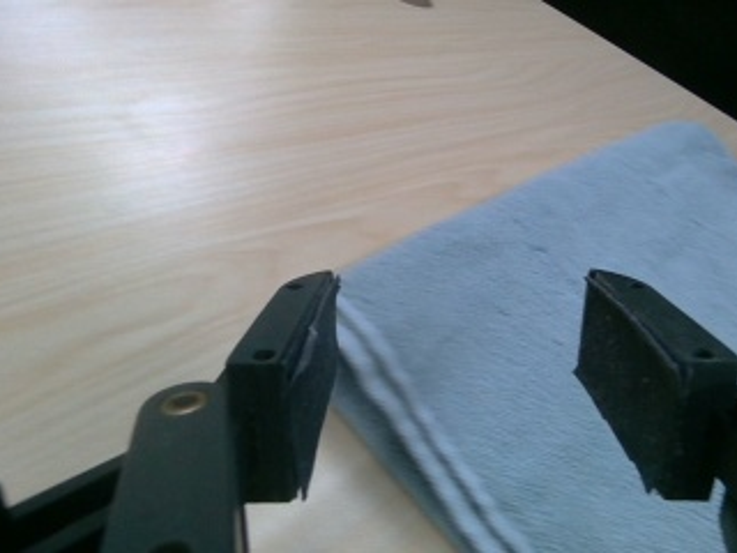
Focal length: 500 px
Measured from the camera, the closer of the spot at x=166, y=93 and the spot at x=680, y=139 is the spot at x=166, y=93.
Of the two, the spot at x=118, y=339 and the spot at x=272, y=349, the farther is the spot at x=118, y=339.
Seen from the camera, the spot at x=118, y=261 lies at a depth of 20.1 cm.
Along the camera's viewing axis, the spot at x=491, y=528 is 16.4 cm out.
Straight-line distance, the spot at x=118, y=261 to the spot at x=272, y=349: 15.2 cm.
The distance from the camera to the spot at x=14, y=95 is 25.3 cm.
